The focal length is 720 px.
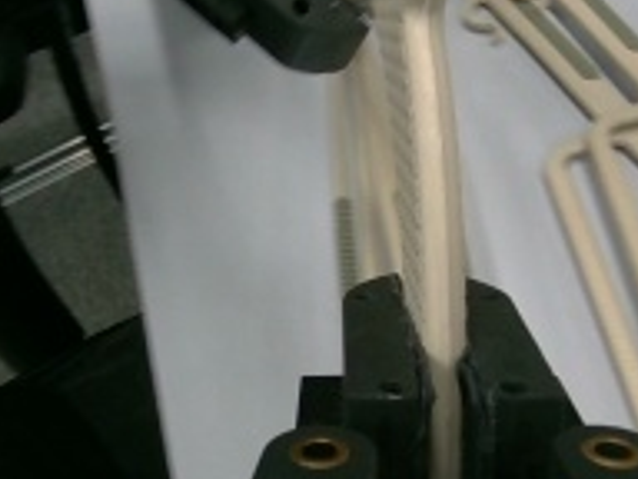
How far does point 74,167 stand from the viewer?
4.523ft

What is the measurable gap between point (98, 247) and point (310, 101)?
1.014 metres

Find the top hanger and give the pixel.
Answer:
(407, 144)

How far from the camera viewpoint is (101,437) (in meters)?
0.350

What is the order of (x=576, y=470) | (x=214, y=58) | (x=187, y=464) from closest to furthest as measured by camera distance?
(x=576, y=470) → (x=187, y=464) → (x=214, y=58)

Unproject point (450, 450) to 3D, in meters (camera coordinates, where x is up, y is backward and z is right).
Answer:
(-0.025, -0.084, 0.016)

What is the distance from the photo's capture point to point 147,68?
0.339m

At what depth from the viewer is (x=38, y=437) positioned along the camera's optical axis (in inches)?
13.15

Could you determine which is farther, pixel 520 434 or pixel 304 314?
pixel 304 314

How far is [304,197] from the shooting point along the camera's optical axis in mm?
262

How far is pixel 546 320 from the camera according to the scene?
0.665ft

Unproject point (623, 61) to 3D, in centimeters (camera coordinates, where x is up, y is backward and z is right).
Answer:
(6.1, -24.7, 10.4)

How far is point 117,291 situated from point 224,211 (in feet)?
3.088

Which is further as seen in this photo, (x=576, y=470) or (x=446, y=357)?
(x=446, y=357)

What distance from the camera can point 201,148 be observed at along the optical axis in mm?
295

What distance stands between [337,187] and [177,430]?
9.9 centimetres

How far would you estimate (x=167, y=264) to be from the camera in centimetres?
26.4

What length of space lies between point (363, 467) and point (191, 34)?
0.305 m
